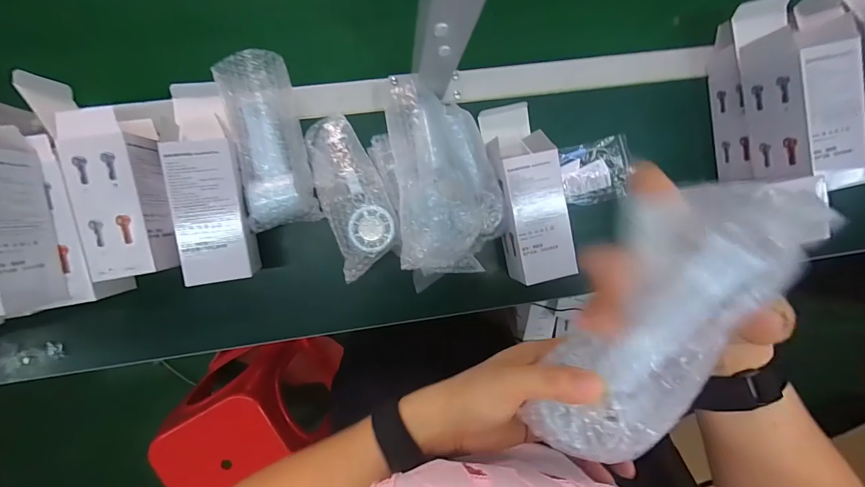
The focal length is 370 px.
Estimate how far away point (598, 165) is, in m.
0.531
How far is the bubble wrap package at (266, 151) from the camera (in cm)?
46.2
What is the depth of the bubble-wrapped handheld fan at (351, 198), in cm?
47.7
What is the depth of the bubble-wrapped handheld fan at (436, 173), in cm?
44.7
